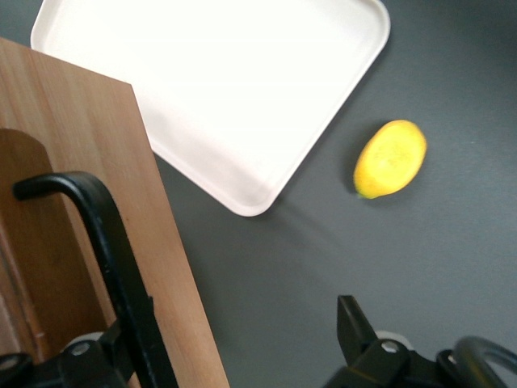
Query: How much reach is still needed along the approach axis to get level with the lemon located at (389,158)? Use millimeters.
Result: 158 mm.
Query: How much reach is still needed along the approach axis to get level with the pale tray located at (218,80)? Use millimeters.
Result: 230 mm.
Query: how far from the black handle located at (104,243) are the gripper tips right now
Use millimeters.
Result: 74 mm.
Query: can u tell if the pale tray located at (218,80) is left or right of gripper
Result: Left.
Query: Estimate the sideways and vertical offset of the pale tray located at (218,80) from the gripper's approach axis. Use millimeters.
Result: Left: 43 mm; up: 158 mm.
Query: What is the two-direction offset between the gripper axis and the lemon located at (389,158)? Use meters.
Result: Right: 0.133 m; up: 0.068 m.
